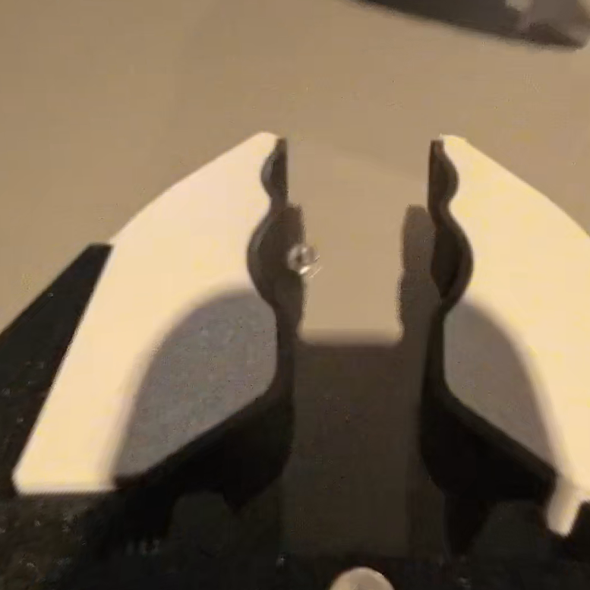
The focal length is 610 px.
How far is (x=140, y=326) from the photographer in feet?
0.270

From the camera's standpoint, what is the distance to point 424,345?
179mm

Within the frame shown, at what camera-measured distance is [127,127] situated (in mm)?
221

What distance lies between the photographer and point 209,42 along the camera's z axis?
9.13 inches

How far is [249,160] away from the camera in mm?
111

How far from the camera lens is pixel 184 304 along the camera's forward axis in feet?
0.278

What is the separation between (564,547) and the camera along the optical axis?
0.226 ft
